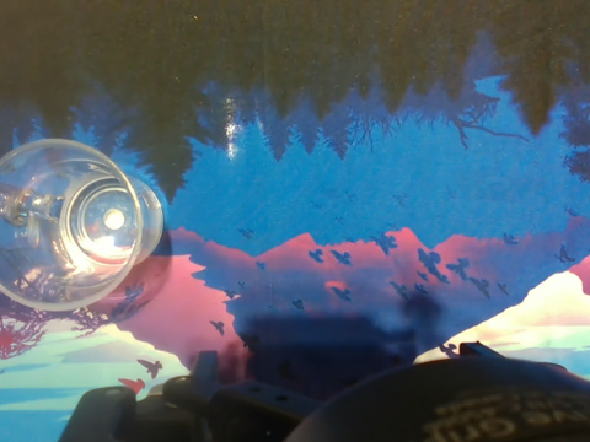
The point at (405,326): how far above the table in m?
0.000 m
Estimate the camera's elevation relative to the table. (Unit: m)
0.424 m
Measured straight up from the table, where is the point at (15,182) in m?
0.026 m
